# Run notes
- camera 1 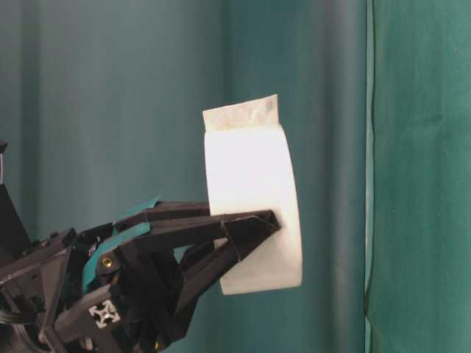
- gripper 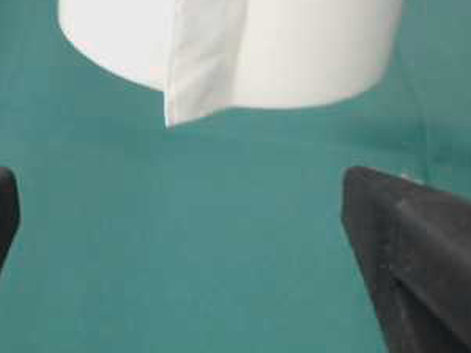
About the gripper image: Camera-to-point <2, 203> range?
14.9 cm.
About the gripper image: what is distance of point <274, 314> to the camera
46.7 cm.
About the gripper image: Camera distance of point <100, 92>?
58.5 cm.
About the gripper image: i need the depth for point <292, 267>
49.3 cm.
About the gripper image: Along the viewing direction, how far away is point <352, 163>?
56.6 cm.
